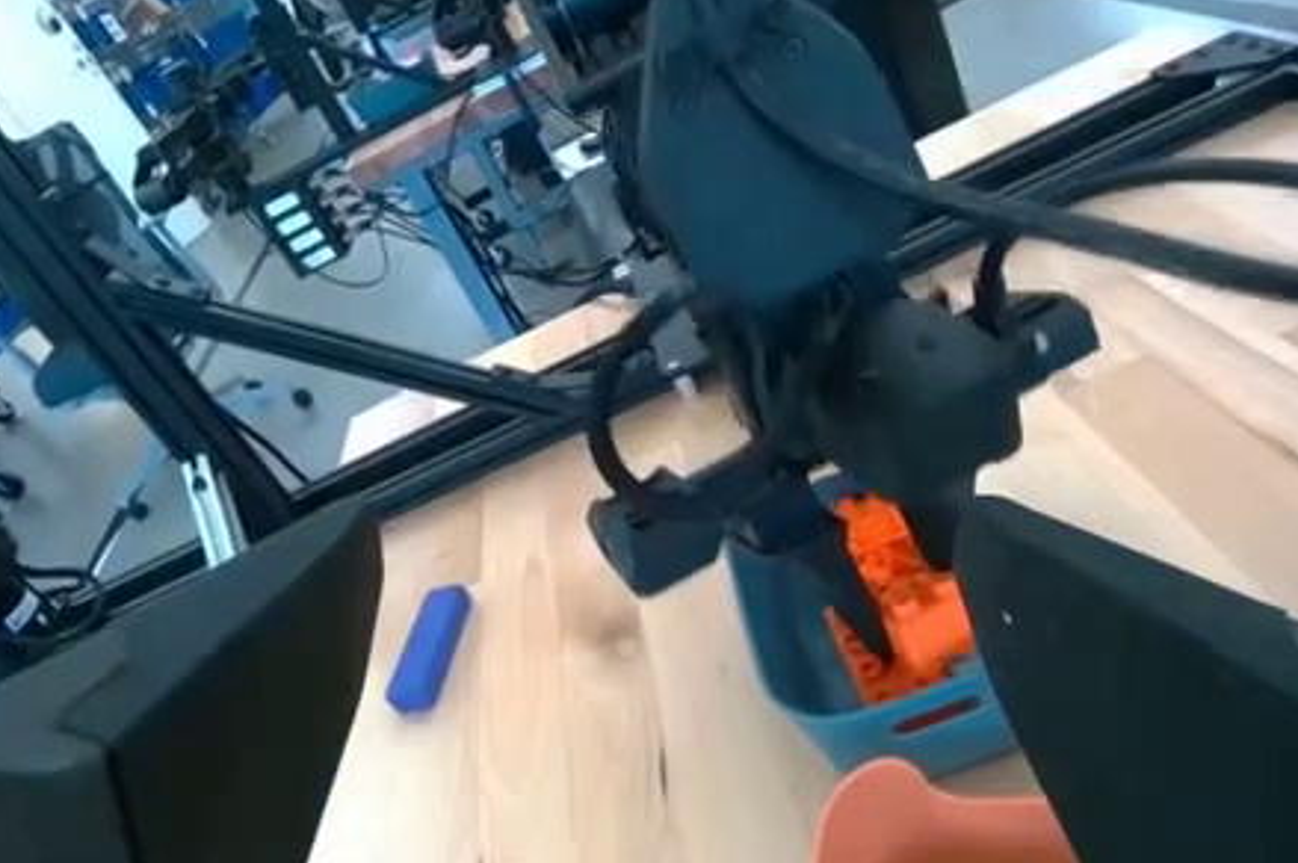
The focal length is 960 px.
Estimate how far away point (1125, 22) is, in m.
2.71
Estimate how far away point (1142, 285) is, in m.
0.51
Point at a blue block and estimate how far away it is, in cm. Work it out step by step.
Location: (430, 648)
Opposite edges: (405, 714), (452, 587)
Apparent size = √((452 - 405)² + (714 - 587)²) = 135 px
True size ≈ 7.5 cm
Depth = focal length × true size / apparent size = 960 × 7.5 / 135 = 53.3 cm
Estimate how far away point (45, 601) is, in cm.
72.5
